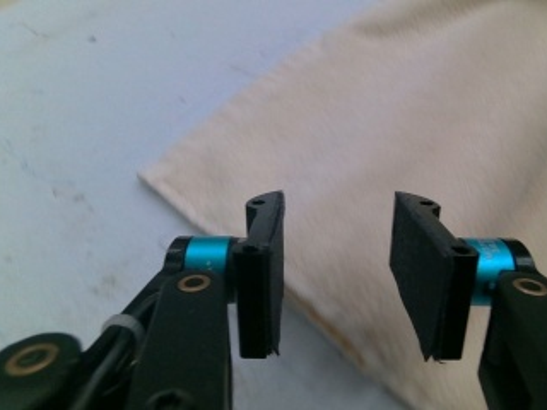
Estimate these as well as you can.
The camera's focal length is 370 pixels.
the towel at (494,128) distance from viewpoint (centimeters): 20.4
farther from lens, the point at (257,323) or the point at (496,140): point at (496,140)
3D dist the point at (257,323) to the towel at (494,128) (centimeters): 19.4
viewer distance to the point at (356,164) (centimeters): 19.8
the point at (89,69) depth value (centimeters): 26.0
